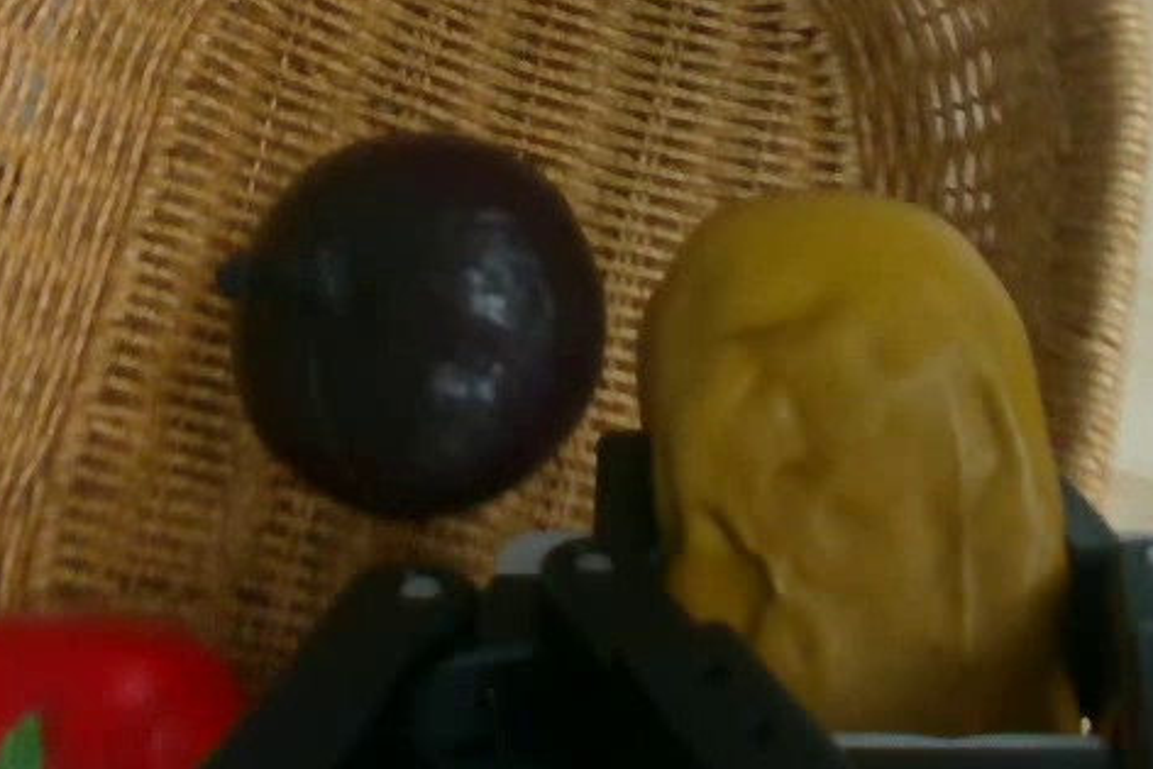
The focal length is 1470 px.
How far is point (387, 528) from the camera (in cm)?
34.7
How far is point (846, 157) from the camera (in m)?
0.363
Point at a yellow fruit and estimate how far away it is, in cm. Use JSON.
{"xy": [856, 484], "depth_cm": 14.7}
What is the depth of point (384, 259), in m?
0.286
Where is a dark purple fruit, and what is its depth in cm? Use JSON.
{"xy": [416, 289], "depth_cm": 28.5}
